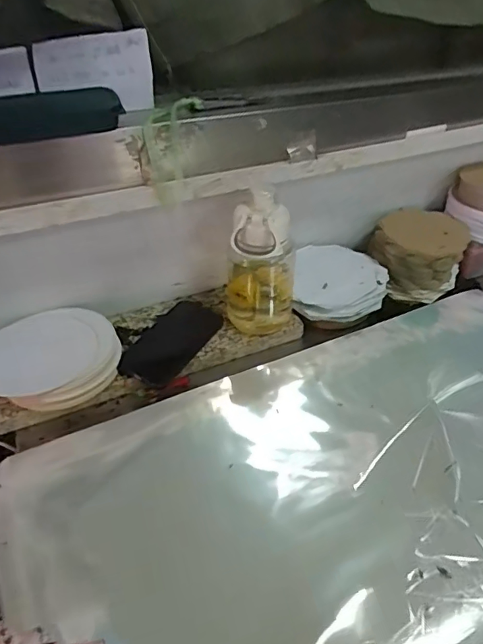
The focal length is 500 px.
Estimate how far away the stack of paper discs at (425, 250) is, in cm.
77.6
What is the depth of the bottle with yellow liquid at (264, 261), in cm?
63.7
